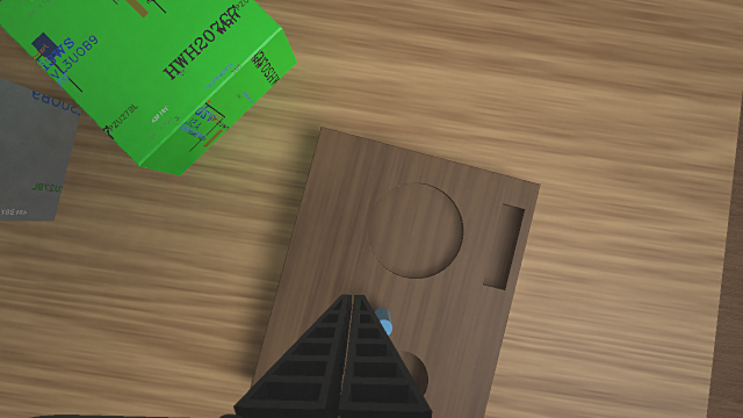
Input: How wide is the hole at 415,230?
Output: About 0.049 meters.
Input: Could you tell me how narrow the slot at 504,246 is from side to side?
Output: About 0.012 meters.
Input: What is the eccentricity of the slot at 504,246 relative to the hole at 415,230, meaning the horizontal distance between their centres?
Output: About 0.046 meters.
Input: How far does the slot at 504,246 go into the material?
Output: About 0.005 meters.
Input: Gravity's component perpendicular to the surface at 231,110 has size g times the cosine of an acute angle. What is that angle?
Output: About 90°.
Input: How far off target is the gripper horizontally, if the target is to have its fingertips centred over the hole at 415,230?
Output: About 0.036 meters.
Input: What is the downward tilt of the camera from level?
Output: About 88°.
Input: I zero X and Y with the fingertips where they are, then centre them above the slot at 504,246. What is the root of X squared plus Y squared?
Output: About 0.076 meters.
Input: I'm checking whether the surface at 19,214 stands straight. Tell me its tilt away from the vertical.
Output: About 0°.
